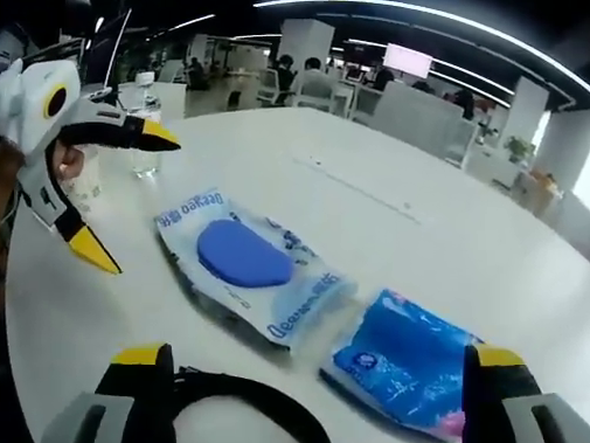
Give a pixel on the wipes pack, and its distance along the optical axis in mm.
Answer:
[250, 263], 236 mm

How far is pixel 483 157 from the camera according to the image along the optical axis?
7.629 feet

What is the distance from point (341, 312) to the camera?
0.219 m

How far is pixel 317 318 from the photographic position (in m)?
0.204

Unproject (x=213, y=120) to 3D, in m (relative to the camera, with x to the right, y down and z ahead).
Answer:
(-0.260, -0.318, 0.710)

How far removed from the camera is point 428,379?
13.2 cm

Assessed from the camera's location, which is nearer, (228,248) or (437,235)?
(228,248)

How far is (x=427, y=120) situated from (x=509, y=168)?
2.363 meters

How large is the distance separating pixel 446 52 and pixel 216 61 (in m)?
4.687

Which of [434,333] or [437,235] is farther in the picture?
[437,235]

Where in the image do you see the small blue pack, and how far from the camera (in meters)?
(408,358), 0.146 meters

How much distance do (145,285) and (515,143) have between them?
156.64 inches

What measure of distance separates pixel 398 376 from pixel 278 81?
11.931ft

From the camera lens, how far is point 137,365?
0.072 meters

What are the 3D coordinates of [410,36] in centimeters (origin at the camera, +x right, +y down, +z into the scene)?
(214.9, -371.4, 349.1)

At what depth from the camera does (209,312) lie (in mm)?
200

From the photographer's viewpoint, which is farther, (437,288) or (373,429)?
(437,288)

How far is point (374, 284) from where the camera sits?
0.834 ft

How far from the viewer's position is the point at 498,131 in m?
3.530

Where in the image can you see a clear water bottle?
(147,99)
